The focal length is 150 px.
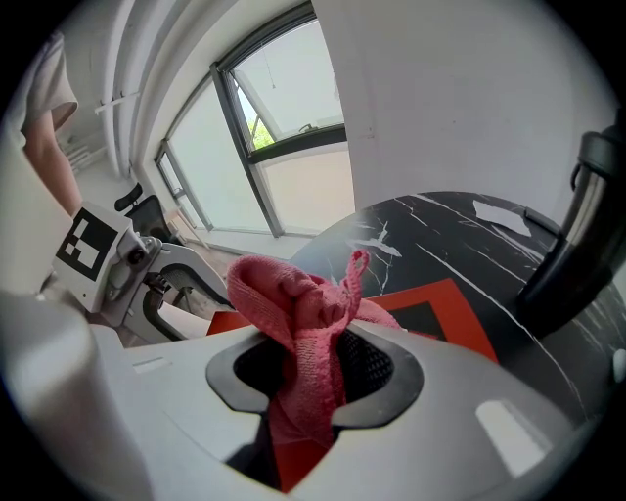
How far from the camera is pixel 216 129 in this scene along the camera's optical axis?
1.053 metres

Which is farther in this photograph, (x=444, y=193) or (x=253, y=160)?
(x=253, y=160)

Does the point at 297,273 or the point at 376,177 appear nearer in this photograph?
the point at 297,273

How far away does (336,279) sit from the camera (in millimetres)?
191

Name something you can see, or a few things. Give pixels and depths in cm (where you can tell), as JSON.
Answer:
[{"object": "red cover", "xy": [449, 322]}, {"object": "cloth", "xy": [299, 322], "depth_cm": 8.0}]

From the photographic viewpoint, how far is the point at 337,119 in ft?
2.940

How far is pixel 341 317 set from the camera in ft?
0.279

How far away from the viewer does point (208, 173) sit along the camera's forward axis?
1.496 m

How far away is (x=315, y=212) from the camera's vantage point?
122.2cm

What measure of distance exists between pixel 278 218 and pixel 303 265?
1294mm

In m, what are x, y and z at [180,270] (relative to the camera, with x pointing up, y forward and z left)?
(-0.026, 0.132, 0.151)

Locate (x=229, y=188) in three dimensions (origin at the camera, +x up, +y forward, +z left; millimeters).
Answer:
(673, 1483, 968)

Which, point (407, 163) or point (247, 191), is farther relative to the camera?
point (247, 191)

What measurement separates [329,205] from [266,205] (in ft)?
1.929

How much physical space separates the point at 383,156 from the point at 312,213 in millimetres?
808

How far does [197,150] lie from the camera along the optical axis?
132.9 cm

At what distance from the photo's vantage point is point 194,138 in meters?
1.232

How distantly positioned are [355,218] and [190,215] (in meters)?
3.394
